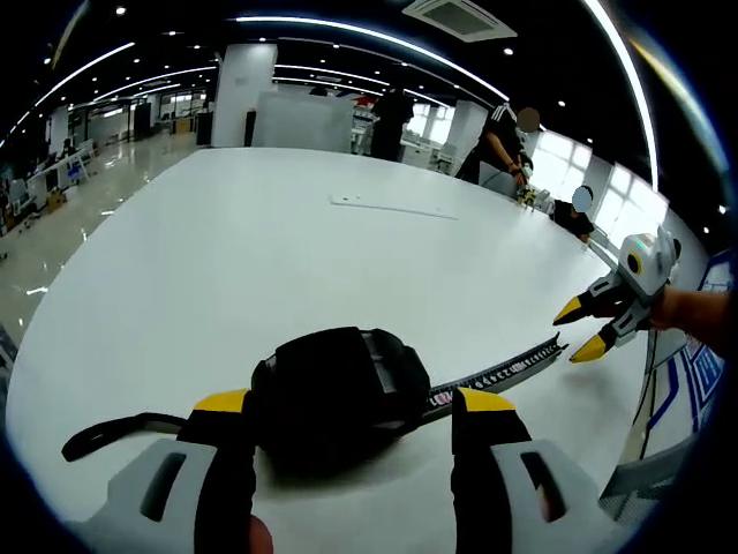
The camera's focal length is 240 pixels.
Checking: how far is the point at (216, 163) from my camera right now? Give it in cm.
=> 55.4 centimeters
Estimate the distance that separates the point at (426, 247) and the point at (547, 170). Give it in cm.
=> 606.2 centimeters
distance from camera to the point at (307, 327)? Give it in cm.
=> 20.3 centimeters
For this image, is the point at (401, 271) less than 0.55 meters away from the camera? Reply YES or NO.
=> YES
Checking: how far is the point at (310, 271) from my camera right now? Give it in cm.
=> 26.5 centimeters
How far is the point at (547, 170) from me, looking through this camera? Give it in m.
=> 4.025 meters
